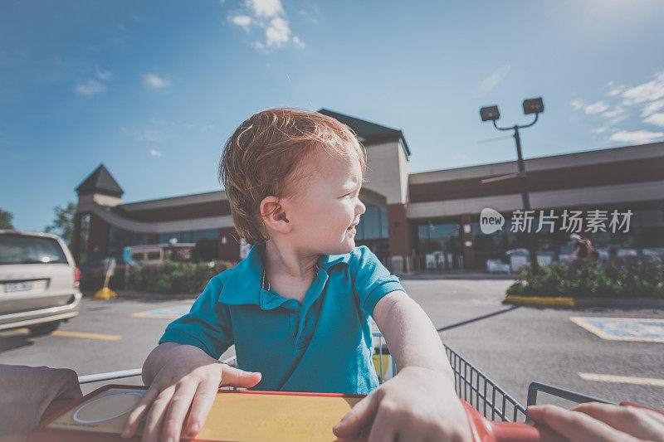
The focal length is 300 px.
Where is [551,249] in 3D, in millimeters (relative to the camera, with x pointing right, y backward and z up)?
(12005, -16469, -1543)

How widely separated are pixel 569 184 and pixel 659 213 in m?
4.31

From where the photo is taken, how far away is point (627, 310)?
569cm

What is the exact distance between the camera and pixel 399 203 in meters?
16.3

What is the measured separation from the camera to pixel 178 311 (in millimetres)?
6297

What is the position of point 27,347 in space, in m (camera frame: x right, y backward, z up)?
(-4.27, -4.22, -1.77)

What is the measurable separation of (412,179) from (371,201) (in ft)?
10.1

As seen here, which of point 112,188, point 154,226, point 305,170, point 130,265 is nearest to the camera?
point 305,170

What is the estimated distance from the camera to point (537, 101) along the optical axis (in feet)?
24.7

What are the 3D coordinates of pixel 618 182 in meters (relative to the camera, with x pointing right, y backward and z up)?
(14.50, -15.23, 1.97)

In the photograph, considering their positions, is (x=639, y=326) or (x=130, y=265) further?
(x=130, y=265)

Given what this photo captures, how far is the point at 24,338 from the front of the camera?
4.62 m

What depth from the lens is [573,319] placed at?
5062 mm

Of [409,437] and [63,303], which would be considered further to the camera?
[63,303]

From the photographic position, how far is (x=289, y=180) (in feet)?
2.97

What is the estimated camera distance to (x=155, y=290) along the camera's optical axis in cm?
973

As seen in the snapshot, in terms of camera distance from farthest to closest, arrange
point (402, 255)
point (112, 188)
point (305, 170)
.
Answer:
point (402, 255) > point (112, 188) > point (305, 170)

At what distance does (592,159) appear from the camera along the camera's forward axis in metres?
15.6

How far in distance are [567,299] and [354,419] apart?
7989 mm

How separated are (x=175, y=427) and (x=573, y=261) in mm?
9504

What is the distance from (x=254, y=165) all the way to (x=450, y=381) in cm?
77

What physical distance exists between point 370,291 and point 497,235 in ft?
61.9

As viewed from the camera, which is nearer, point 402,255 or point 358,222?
point 358,222
